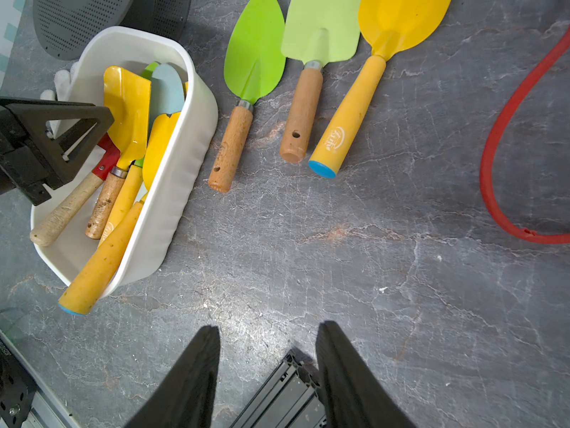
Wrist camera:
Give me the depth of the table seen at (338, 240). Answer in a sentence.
Measured from the camera, the table seen at (338, 240) is 220 mm away.

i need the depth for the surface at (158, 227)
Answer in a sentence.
The z-distance from the camera to the surface at (158, 227) is 234 mm.

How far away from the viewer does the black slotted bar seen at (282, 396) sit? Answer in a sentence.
Along the camera's viewing axis, the black slotted bar seen at (282, 396) is 206 mm out.

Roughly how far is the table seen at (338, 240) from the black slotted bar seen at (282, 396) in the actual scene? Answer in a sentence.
The black slotted bar seen at (282, 396) lies at a distance from the table seen at (338, 240) of about 132 mm.

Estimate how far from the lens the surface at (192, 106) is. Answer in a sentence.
The camera sees the surface at (192, 106) at a depth of 209 mm.

